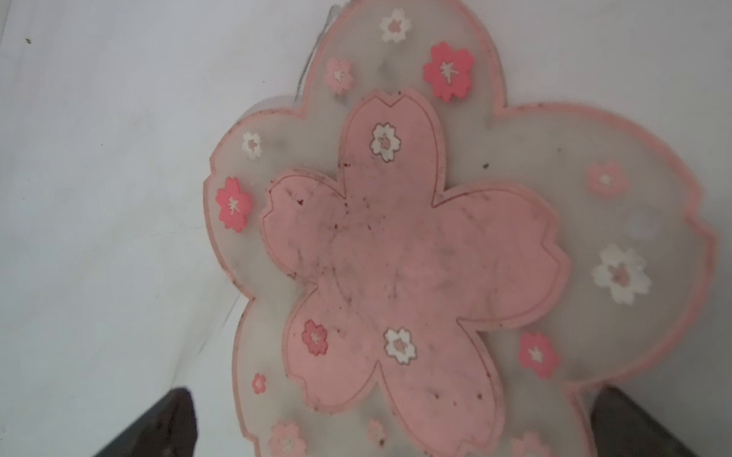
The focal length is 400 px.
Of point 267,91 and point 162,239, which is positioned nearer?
point 267,91

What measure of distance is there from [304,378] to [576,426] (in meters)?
0.085

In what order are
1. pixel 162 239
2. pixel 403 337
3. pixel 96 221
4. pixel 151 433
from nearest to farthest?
pixel 151 433, pixel 403 337, pixel 162 239, pixel 96 221

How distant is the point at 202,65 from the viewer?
0.161 metres

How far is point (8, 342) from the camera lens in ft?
0.902

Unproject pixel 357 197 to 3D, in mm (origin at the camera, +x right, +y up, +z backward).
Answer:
(-2, 10, -127)

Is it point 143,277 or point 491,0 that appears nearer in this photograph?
point 491,0

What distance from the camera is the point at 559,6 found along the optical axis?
9.1 centimetres

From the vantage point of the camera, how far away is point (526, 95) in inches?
3.84

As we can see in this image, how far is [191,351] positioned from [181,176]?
0.068 meters

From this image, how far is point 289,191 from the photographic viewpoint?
141mm

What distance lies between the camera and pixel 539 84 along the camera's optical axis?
9.6 cm

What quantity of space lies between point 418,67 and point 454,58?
11 mm

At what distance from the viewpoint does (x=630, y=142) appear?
3.43 inches

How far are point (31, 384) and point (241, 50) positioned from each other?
239 millimetres

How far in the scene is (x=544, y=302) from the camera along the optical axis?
0.333 ft

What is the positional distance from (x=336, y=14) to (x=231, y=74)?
0.166 ft

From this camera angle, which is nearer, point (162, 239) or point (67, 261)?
point (162, 239)

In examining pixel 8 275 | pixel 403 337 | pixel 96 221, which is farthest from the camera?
pixel 8 275

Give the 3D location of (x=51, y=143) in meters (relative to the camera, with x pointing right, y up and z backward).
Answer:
(-0.173, 0.045, -0.230)

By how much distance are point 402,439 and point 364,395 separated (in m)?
0.016

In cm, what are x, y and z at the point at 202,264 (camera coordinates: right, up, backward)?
(-6.6, -1.3, -17.0)

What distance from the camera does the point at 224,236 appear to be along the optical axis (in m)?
0.161
